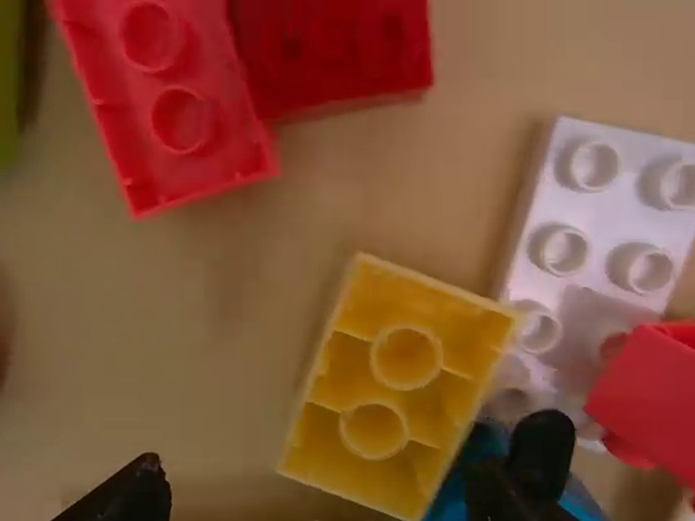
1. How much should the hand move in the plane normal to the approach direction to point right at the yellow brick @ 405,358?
right: 1.8 centimeters, up: 2.0 centimeters
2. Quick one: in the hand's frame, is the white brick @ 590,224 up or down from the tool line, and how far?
up: 4.5 centimeters
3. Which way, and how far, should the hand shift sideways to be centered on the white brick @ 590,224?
right: 5.4 centimeters
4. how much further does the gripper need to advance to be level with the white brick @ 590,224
about 2.3 centimeters
